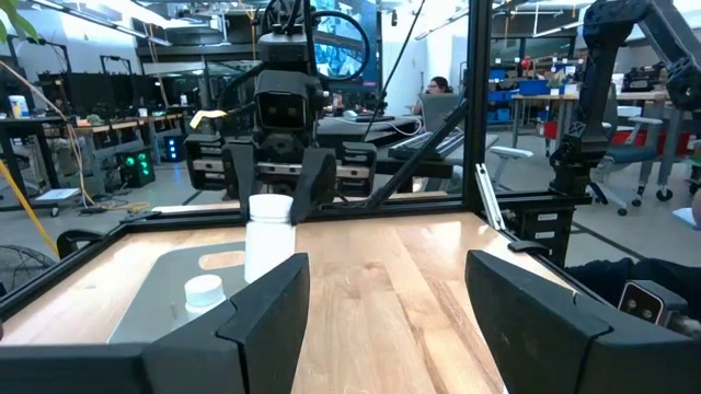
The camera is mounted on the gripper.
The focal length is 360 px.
[request] Right or left: which way to slide the gripper toward the bottle located at <271, 235>?
[reply] Looks like left.
[request] find the forward offset of the bottle located at <271, 235> from the fingertips along the approach axis
In centimetres, please.
[reply] 15.6 centimetres or so.
